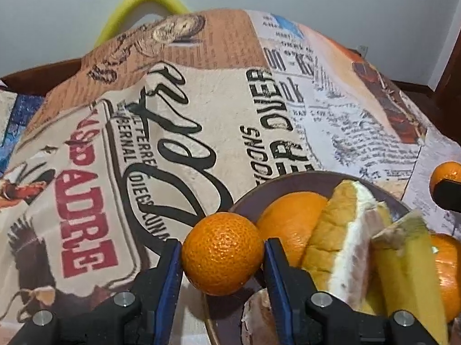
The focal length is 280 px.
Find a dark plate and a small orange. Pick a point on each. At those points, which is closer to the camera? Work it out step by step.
Dark plate: at (222, 310), depth ≈ 14.7 cm
Small orange: at (222, 251), depth ≈ 10.8 cm
Comparison: 10.8 < 14.7
Closer to the camera: small orange
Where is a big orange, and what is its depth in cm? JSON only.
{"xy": [291, 218], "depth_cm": 15.6}
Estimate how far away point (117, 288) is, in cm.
15.2
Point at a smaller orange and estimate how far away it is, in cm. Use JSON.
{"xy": [448, 171], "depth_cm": 14.5}
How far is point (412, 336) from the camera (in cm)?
5.5
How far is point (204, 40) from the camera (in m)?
0.41
